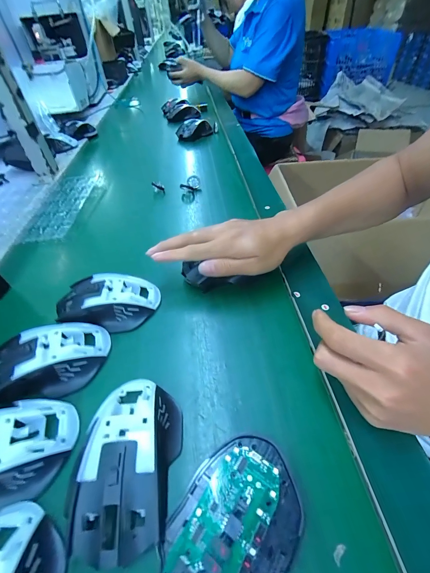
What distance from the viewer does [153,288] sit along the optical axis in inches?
13.02

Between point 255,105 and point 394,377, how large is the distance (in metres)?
1.136

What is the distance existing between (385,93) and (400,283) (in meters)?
2.046

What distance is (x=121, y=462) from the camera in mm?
185

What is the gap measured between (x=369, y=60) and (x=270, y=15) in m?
1.565

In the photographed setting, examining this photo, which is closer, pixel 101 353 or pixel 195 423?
pixel 195 423

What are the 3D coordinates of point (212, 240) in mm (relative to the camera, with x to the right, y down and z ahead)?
(-3, -53, 302)

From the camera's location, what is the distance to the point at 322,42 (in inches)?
73.41

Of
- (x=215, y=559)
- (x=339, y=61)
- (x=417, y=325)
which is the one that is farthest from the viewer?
(x=339, y=61)

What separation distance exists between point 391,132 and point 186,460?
214.3 cm

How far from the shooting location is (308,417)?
0.234 m

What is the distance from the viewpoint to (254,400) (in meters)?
0.241

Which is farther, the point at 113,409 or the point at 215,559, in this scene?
the point at 113,409

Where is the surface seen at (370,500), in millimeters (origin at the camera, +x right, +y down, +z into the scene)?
(111, 152, 193)

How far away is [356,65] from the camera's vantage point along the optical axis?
1829mm

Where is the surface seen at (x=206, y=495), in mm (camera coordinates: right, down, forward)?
(-6, 147, 192)

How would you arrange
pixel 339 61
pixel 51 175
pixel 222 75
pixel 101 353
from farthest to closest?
pixel 339 61, pixel 222 75, pixel 51 175, pixel 101 353

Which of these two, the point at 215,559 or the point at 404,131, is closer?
the point at 215,559

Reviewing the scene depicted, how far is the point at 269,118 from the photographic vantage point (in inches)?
41.30

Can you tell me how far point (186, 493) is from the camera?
0.196 meters

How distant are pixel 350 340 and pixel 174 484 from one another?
16.8 centimetres

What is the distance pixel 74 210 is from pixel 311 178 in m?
0.698

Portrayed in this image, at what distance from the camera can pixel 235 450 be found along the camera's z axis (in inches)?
8.19
